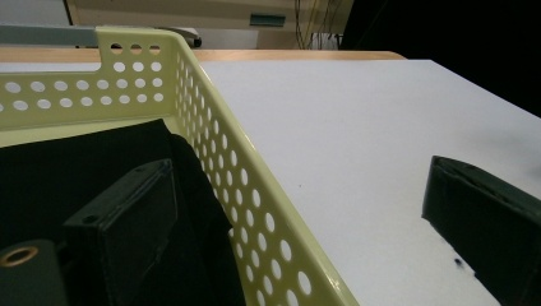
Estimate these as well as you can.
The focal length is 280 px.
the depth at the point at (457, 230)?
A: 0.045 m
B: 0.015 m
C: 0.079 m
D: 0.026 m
C
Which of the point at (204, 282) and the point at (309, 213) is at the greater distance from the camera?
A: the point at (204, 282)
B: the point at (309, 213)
B
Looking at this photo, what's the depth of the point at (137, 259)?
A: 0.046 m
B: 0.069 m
B
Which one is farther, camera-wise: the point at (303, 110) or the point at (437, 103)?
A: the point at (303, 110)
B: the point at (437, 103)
B
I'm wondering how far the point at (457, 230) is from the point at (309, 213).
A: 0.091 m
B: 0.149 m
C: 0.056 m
B
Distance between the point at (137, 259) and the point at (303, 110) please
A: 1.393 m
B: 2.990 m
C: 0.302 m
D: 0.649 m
C
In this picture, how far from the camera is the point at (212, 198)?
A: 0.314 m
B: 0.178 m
B
